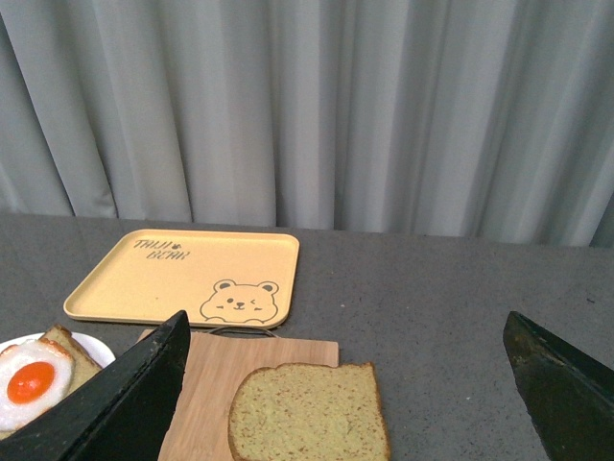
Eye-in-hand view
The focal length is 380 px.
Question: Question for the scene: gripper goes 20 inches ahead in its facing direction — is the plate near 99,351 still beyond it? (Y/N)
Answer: N.

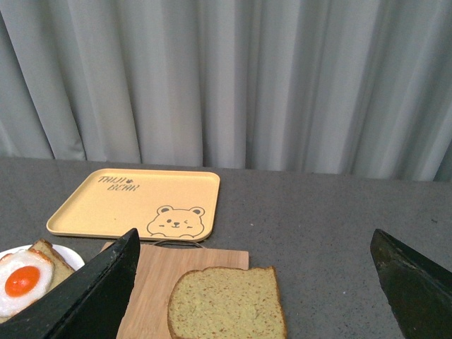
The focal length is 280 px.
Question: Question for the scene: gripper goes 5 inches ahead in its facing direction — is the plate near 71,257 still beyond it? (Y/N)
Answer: Y.

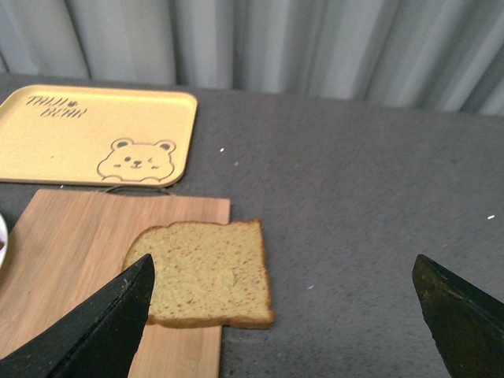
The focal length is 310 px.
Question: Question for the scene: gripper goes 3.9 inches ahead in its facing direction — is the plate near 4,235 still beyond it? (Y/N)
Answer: Y.

